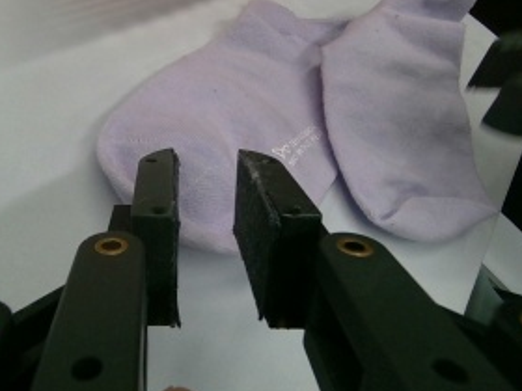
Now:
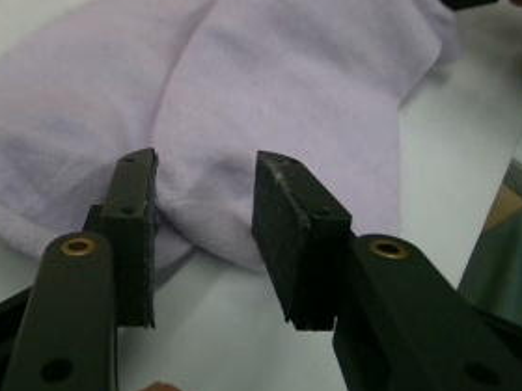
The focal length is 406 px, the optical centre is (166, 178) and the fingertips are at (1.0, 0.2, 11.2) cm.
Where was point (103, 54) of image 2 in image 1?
[213, 96]
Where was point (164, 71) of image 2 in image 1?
[258, 114]
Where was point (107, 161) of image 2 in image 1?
[228, 178]
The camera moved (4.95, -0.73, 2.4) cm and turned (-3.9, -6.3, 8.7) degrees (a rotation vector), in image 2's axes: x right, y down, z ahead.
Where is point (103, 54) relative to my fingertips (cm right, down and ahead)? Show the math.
In image 1: (213, 96)
Lens distortion: small
Without the rotation = (213, 96) rotated by (3.9, 6.3, -8.7) degrees = (244, 55)
Shift in x = 244 - 103 = 141 px
Pixels from centre = 244 - 166 = 78 px
Depth = (focal length × move right - pixels from centre × move ahead) / shift = (406 × 4.95 - 78 × 2.4) / 141 = (2009.7 - 187.2) / 141 = 1822.5 / 141 = 12.9 cm
Right of the camera = (x - centre x) × depth / focal length = (103 - 166) × 12.9 / 406 = -2.0 cm
Down from the camera = (y - centre y) × depth / focal length = (54 - 178) × 12.9 / 406 = -3.9 cm
From the fingertips = (right, down, depth) - fingertips = (-2.0, -3.9, 12.9) - (1.0, 0.2, 11.2) = (-3.0, -4.1, 1.7) cm
Between the fingers? no
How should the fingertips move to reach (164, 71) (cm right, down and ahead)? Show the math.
In image 1: (258, 114)
Lens distortion: small
Without the rotation = (258, 114) rotated by (3.9, 6.3, -8.7) degrees = (294, 66)
Shift in x = 294 - 164 = 130 px
Pixels from centre = 294 - 166 = 128 px
Depth = (focal length × move right - pixels from centre × move ahead) / shift = (406 × 4.95 - 128 × 2.4) / 130 = (2009.7 - 307.2) / 130 = 1702.5 / 130 = 13.1 cm
Right of the camera = (x - centre x) × depth / focal length = (164 - 166) × 13.1 / 406 = -0.1 cm
Down from the camera = (y - centre y) × depth / focal length = (71 - 178) × 13.1 / 406 = -3.5 cm
From the fingertips = (right, down, depth) - fingertips = (-0.1, -3.5, 13.1) - (1.0, 0.2, 11.2) = (-1.1, -3.7, 1.9) cm
Between the fingers? no
